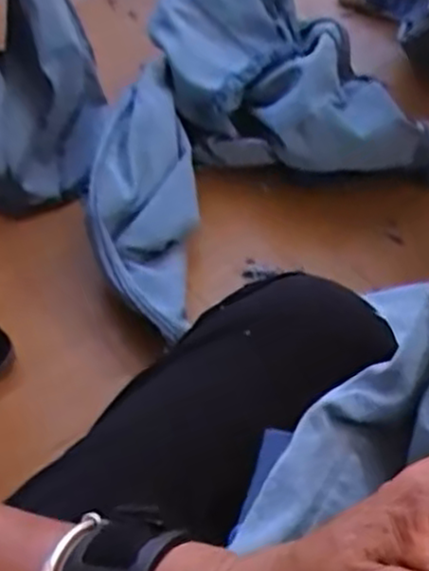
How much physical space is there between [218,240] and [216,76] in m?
0.223

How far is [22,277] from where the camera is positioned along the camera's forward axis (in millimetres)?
1015

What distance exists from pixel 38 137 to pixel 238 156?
0.329 metres

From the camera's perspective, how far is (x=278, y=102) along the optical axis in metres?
1.033

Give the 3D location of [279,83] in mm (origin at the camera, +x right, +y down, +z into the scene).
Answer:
(91, -276, 1040)

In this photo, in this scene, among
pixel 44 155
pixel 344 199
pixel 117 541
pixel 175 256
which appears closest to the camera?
pixel 117 541

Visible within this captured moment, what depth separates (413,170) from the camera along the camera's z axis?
103.1 cm

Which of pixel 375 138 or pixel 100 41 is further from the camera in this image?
pixel 100 41

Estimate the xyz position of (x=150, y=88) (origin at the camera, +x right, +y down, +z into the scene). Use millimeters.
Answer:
(-91, -278, 1081)

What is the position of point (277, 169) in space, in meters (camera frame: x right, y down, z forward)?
(0.092, -0.167, 1.089)

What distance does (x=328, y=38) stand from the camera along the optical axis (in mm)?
1061

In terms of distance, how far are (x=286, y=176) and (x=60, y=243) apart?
33.8 cm

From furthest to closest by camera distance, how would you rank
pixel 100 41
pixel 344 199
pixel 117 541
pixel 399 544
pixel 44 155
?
pixel 100 41 → pixel 44 155 → pixel 344 199 → pixel 117 541 → pixel 399 544

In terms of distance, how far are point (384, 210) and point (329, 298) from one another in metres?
0.627

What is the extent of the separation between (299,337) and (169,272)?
0.505 m

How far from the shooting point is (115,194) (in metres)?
0.975

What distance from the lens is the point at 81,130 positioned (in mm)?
1191

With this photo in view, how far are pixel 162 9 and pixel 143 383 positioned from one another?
0.891 metres

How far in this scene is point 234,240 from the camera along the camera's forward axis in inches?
41.67

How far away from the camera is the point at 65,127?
1.204m

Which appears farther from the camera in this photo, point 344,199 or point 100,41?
point 100,41

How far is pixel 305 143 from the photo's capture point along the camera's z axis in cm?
104.0

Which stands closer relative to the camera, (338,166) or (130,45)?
(338,166)
